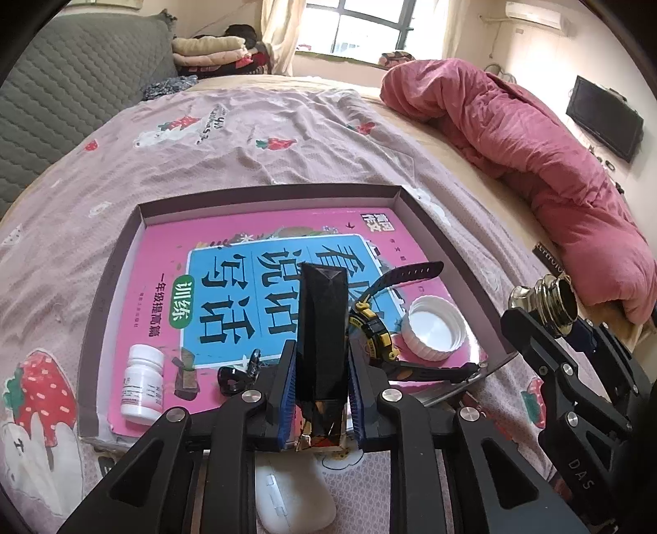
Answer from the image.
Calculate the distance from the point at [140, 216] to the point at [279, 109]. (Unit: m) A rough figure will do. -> 0.48 m.
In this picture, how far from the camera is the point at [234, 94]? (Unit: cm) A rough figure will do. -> 59 cm.
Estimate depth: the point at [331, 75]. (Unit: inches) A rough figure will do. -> 82 in.
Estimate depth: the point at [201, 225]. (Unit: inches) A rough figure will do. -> 9 in.
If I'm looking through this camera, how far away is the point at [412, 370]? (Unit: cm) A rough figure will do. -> 14 cm.
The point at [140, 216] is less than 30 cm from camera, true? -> Yes.
